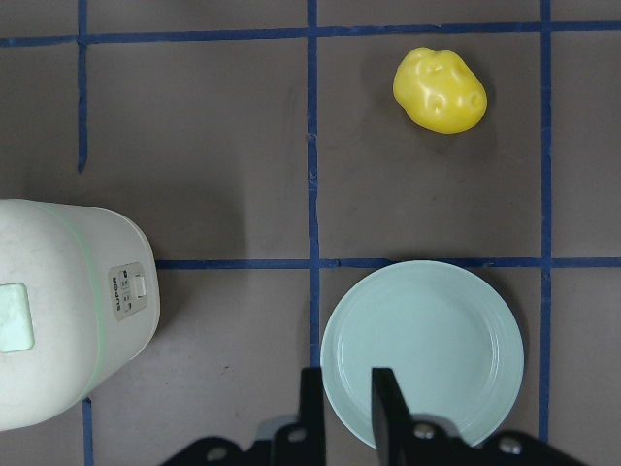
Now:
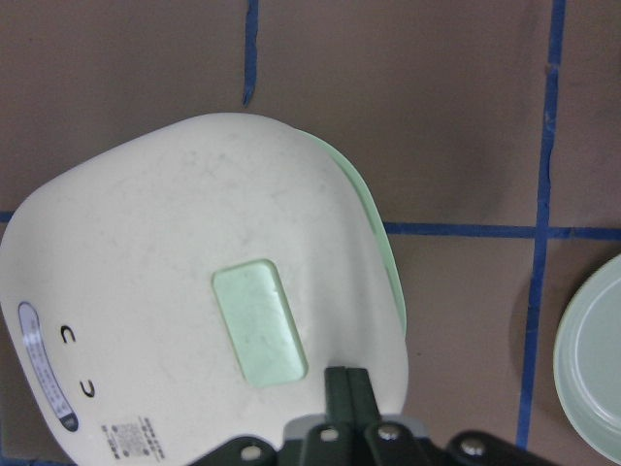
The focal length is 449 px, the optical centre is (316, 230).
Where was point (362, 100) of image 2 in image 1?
[169, 165]
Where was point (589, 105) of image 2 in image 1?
[341, 164]
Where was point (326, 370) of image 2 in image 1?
moved
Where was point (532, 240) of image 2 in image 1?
[308, 270]
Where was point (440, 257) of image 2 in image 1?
[237, 286]
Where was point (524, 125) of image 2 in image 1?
[294, 181]
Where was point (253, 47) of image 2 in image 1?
[84, 127]
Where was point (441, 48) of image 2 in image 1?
[227, 124]
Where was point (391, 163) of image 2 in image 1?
[194, 213]
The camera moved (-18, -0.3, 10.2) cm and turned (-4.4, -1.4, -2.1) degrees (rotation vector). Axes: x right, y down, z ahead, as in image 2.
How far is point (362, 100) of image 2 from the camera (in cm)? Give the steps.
In image 1: (169, 165)
Lens distortion: small
Without the rotation = (169, 165) rotated by (4.4, 1.4, 2.1) degrees = (182, 125)
Parallax in x = 182 - 362 = -180 px
Pixels from centre = 182 - 316 = -134 px
Depth = (focal length * move right - pixels from centre * move ahead) / parallax = (449 * (-18) - (-134) * 10.2) / (-180) = (-8082 - (-1366.8)) / (-180) = -6715.2 / (-180) = 37.3 cm
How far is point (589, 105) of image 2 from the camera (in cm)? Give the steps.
In image 1: (341, 164)
Lens distortion: small
Without the rotation = (341, 164) rotated by (4.4, 1.4, 2.1) degrees = (356, 129)
Parallax in x = 356 - 589 = -233 px
Pixels from centre = 356 - 316 = 40 px
Depth = (focal length * move right - pixels from centre * move ahead) / parallax = (449 * (-18) - 40 * 10.2) / (-233) = (-8082 - 408) / (-233) = -8490 / (-233) = 36.4 cm
